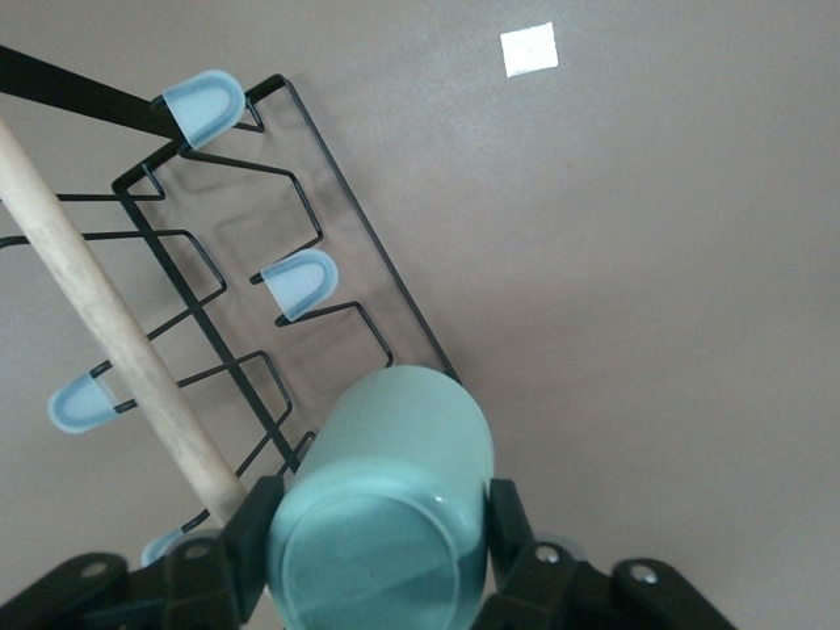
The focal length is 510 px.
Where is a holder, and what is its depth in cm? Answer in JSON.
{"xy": [282, 264], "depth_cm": 17.7}
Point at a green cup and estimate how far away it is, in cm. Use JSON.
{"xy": [407, 432], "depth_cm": 15.0}
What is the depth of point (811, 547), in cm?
34.4
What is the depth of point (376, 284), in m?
0.329
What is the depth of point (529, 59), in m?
0.296
